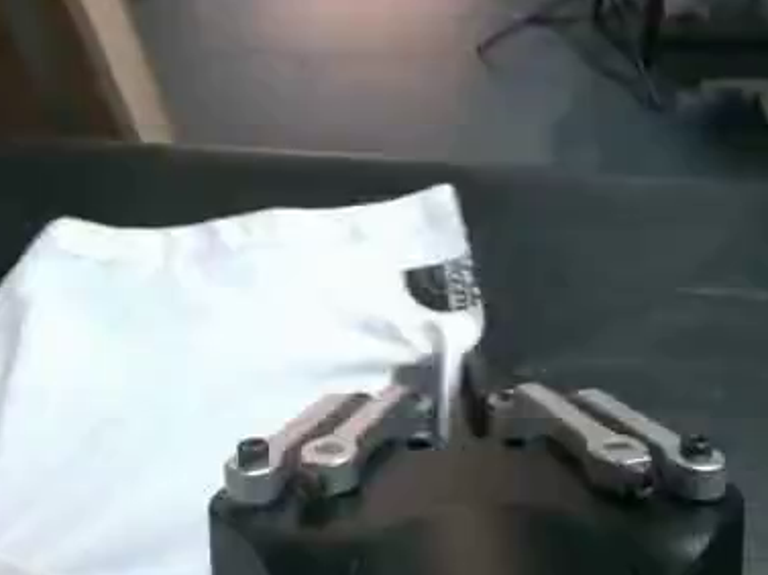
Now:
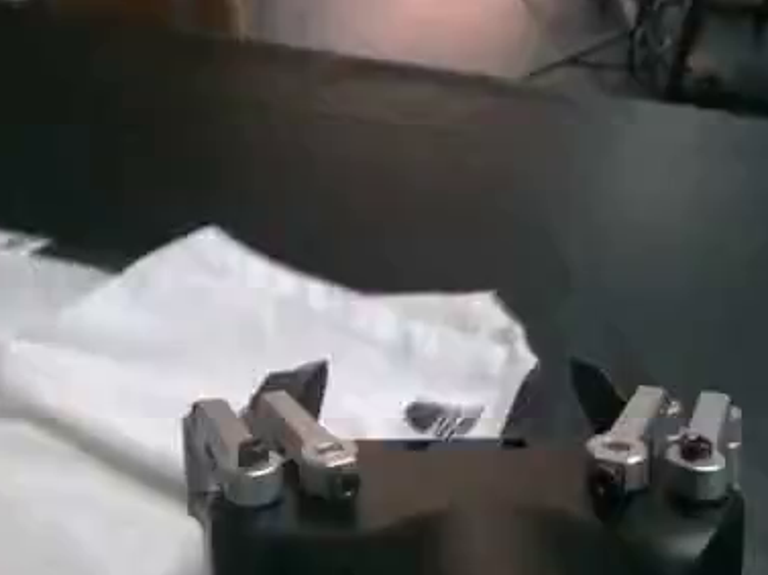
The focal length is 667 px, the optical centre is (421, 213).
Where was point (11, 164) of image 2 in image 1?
out of view
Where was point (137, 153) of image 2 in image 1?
out of view
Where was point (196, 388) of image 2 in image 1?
out of view
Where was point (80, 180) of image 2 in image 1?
out of view
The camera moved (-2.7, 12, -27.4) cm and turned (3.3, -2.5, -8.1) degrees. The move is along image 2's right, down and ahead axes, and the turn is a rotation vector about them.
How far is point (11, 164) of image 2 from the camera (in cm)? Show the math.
In image 1: out of view, so can't triangulate
Depth ≈ 44.5 cm
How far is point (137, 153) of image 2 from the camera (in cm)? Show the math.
In image 1: out of view, so can't triangulate
Depth ≈ 46.1 cm
